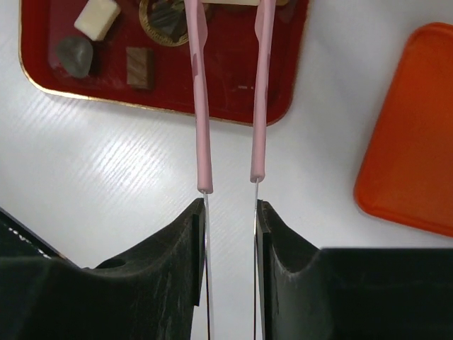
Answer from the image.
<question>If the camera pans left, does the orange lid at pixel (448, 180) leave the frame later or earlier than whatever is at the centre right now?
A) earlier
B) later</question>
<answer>A)</answer>
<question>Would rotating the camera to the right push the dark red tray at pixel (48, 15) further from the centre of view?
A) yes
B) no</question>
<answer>A)</answer>
